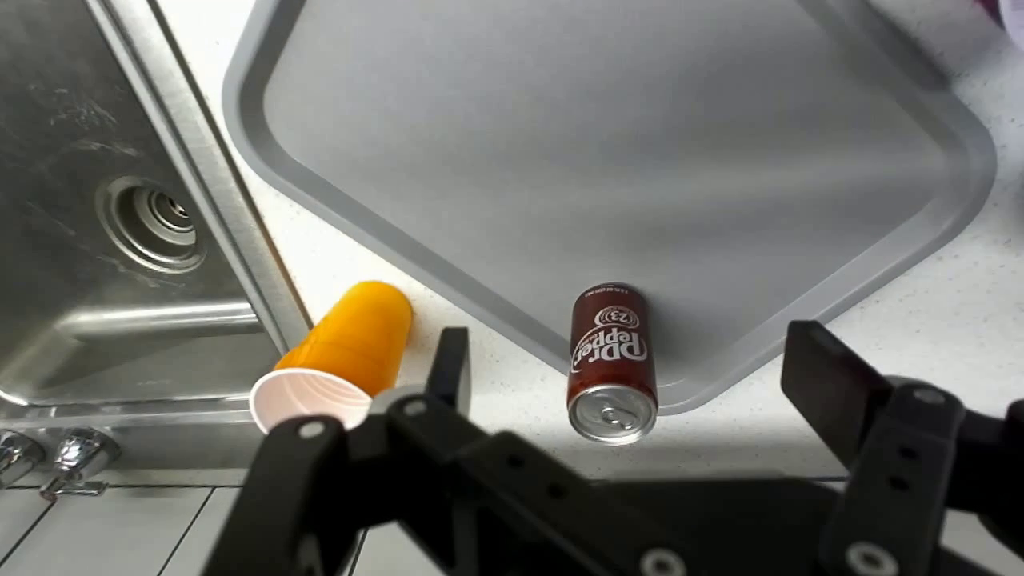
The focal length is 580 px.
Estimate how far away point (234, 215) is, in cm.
43.3
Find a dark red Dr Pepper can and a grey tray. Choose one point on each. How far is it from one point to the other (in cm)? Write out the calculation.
Dark red Dr Pepper can: at (612, 340), depth ≈ 37.4 cm
Grey tray: at (608, 144), depth ≈ 36.7 cm
Difference across the image ≈ 12.4 cm
Depth difference = 37.4 − 36.7 = 0.7 cm
Straight-line distance = √(difference across the image² + depth difference²) = √(12.4² + 0.7²) = 12.4 cm
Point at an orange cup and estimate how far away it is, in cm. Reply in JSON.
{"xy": [360, 328], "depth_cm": 40.2}
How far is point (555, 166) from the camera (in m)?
0.38
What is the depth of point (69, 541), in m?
0.64
